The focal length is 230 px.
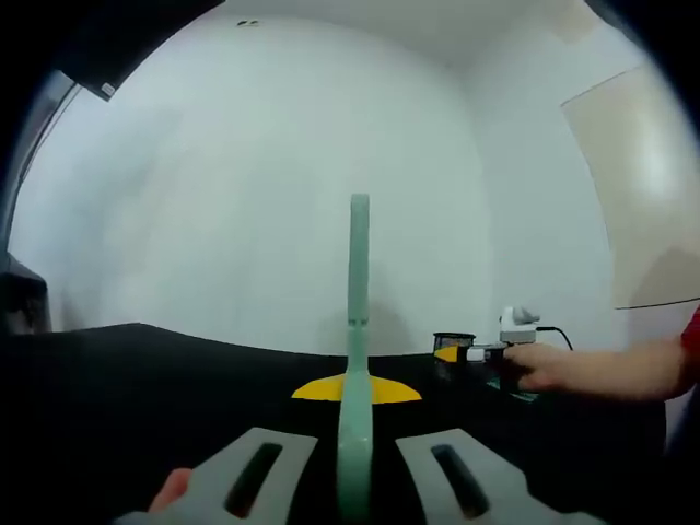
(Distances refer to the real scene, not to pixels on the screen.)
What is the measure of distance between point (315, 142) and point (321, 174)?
0.12 m

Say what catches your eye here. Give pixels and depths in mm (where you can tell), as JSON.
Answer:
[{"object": "pale green handle", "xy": [358, 328]}, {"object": "black mesh cup", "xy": [462, 339]}, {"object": "white wall", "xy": [219, 197], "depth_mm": 530}]

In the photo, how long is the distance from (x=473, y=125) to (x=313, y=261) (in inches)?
42.80

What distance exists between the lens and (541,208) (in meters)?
0.60

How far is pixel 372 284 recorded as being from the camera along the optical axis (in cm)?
65.6

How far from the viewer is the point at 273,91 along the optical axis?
0.60 m

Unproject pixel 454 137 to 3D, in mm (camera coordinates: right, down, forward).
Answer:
(438, -599, 859)

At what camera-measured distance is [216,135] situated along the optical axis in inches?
20.81

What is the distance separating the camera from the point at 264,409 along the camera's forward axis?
218 mm

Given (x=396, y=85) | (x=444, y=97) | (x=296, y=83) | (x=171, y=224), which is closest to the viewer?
(x=171, y=224)

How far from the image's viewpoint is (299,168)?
61.3 cm

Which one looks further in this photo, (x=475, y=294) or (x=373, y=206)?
(x=475, y=294)

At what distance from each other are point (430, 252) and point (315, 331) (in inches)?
17.31

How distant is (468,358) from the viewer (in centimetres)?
34.2

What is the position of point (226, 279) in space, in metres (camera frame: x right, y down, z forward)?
(-0.336, 0.026, 0.524)

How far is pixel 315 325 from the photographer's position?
592mm

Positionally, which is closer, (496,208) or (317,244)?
(317,244)

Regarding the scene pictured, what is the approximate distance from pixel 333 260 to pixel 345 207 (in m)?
0.16
